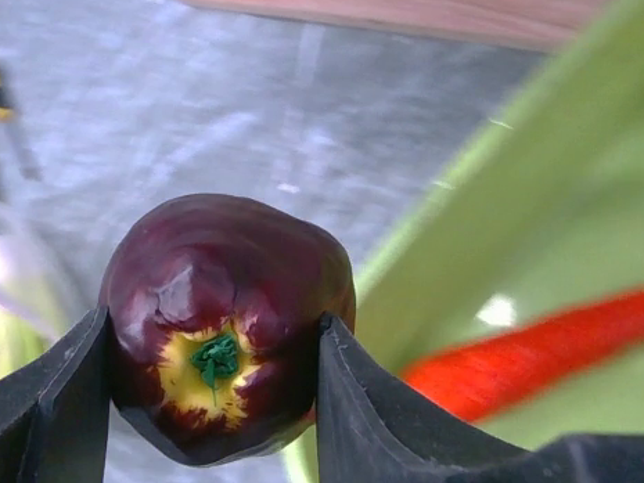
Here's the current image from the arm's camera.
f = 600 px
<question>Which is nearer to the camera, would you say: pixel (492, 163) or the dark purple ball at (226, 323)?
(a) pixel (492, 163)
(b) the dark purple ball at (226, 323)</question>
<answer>b</answer>
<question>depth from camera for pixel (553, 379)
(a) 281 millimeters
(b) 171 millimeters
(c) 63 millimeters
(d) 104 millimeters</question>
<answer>a</answer>
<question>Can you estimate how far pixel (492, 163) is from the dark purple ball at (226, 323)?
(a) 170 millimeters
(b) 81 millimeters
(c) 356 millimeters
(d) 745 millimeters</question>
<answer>a</answer>
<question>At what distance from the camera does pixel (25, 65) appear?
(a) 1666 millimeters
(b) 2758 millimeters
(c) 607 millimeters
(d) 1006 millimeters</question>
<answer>c</answer>
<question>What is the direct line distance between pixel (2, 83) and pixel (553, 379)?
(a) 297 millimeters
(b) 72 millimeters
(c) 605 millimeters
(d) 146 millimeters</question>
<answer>c</answer>
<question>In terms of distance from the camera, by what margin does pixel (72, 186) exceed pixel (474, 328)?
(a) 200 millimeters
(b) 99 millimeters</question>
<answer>a</answer>
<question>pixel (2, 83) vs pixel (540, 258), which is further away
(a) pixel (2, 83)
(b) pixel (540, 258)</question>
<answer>a</answer>
